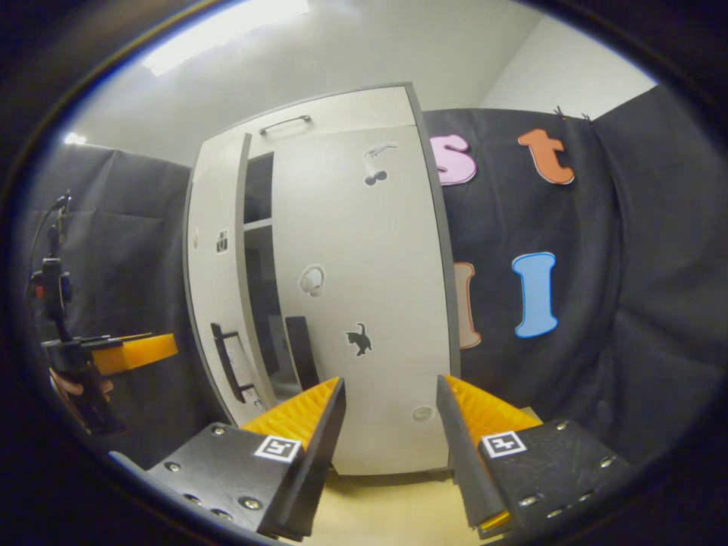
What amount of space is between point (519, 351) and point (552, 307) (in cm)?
20.2

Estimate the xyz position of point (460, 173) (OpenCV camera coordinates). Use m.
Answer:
(0.325, -0.395, 0.741)

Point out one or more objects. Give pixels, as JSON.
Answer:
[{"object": "light wooden table", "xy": [387, 500]}]

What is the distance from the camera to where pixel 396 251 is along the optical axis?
0.330 m

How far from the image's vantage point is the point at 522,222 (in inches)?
25.91

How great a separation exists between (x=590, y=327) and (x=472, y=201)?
656 millimetres

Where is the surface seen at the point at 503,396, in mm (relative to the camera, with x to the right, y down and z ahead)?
(497, 511, 685)

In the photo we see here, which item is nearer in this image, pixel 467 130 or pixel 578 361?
pixel 578 361

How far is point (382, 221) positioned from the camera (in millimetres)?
336

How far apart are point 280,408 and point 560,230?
2.888ft

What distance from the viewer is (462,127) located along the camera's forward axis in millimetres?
775

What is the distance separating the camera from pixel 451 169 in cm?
75.4

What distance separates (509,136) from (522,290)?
2.238 feet

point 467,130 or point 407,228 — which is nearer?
point 407,228

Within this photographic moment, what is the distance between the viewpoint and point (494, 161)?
708mm

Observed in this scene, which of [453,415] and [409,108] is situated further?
[409,108]

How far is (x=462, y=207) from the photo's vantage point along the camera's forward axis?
726mm

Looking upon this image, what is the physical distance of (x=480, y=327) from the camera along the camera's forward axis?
2.323 ft
